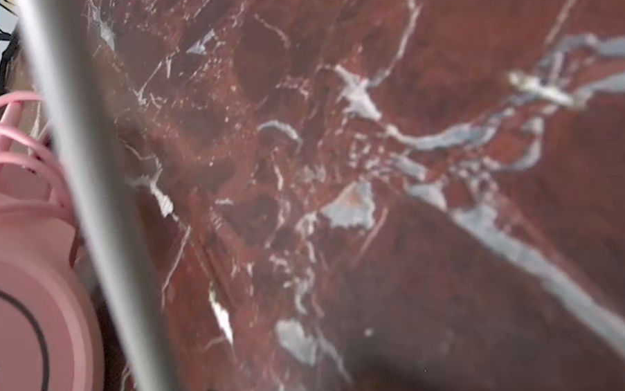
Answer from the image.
Question: Say how far point column 506, row 311 is from point column 219, row 362. Give it in centimetres.
Answer: 7.4 centimetres

Question: How far are point column 392, row 268 and point column 369, row 273 from each other, in centimetres?
Answer: 0.5 centimetres

Question: What's the camera's distance to point column 506, row 311, in centimetres?
Answer: 9.0 centimetres

Question: Say whether point column 219, row 362 sits closer to the lens than point column 392, row 268 does. Yes or no?
Answer: no

